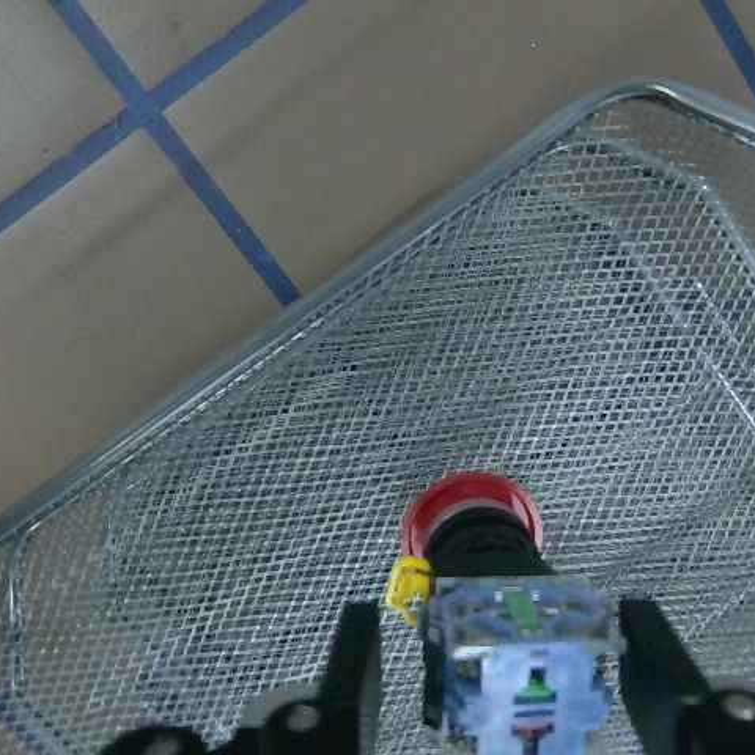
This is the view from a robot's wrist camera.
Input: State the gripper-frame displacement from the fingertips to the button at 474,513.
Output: left by 0.1 in, then up by 0.1 in, then forward by 3.7 in
